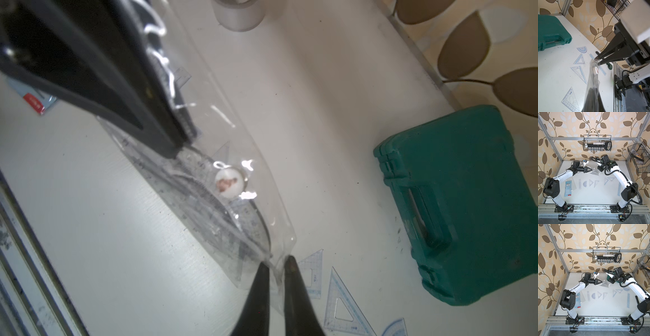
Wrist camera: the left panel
(1) In a straight line, how far is the green case located at (x=466, y=203) from the fingertips?
Solution: That's about 13.2 in.
